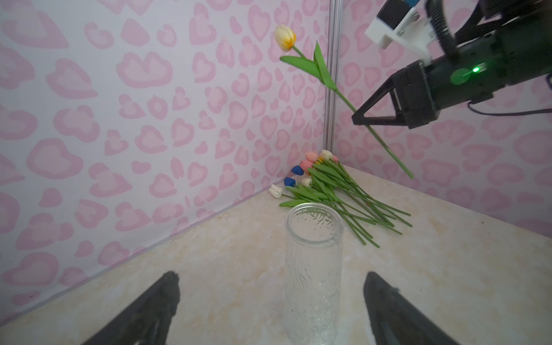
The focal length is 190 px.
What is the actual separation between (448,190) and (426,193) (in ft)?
0.191

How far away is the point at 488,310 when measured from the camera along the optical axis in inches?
12.06

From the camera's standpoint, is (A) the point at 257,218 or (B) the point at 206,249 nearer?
(B) the point at 206,249

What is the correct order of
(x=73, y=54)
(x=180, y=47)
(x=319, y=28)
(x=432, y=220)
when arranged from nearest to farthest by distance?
(x=73, y=54) → (x=180, y=47) → (x=432, y=220) → (x=319, y=28)

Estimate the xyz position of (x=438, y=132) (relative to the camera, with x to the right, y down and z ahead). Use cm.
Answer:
(48.7, -10.5, 55.3)

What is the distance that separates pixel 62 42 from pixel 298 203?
1.879ft

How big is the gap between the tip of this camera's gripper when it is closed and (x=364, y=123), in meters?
0.280

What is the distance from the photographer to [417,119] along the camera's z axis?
8.77 inches

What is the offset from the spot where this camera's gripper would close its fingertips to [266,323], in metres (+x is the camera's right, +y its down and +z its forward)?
(-0.002, 0.182, 0.224)

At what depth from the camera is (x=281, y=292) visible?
360 mm

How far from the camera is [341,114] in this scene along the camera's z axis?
30.27 inches

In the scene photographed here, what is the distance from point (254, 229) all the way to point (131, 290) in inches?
10.93

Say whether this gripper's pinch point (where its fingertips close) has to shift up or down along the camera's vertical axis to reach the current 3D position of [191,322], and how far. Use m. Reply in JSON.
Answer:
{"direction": "down", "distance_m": 0.189}

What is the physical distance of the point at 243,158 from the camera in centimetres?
61.0

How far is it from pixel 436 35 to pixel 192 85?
450 millimetres

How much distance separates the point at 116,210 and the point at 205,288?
26.5 cm

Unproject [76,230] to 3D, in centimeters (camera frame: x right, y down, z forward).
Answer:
(-40.5, 11.4, 40.5)

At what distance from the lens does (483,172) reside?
507mm

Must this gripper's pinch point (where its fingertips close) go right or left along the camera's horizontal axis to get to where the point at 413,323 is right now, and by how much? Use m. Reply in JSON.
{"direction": "right", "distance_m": 0.049}

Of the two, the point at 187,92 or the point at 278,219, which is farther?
the point at 278,219

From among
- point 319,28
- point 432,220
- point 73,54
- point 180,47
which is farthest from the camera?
point 319,28

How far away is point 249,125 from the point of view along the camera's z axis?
0.590 m

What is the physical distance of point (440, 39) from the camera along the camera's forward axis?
0.664 feet

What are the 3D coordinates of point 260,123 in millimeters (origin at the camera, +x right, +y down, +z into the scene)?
(-25, -145, 612)

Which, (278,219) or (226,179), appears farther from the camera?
(226,179)

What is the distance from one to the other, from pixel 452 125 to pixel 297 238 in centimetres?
59.6

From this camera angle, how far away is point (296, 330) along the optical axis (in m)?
0.271
